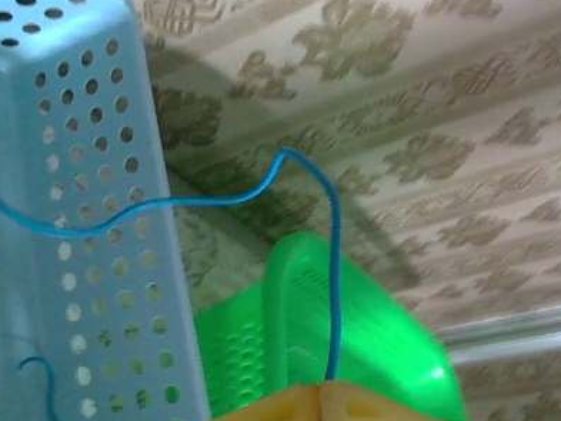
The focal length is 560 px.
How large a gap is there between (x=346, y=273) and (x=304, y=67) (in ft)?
0.464

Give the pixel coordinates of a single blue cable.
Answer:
[336, 279]

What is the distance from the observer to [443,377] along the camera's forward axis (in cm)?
57.9

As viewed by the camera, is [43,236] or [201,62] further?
[201,62]

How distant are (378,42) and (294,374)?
0.272m

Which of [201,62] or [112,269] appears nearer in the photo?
[112,269]

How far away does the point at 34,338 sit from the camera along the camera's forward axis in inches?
10.52

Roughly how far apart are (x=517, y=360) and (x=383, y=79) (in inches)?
21.68

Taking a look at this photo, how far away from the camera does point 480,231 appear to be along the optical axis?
54.0 cm

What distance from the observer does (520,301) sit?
699 mm

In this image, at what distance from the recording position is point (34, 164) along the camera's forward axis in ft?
0.920

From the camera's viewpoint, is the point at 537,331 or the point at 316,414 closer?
the point at 316,414

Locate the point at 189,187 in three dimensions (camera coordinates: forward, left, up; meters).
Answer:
(0.451, 0.073, 0.018)

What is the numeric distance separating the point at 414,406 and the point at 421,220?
0.222 m

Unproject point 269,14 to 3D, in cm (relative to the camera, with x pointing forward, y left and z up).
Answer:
(31.4, 0.6, 11.1)

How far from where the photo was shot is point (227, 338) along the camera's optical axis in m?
0.318

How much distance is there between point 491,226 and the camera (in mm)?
531

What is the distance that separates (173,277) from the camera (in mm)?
239
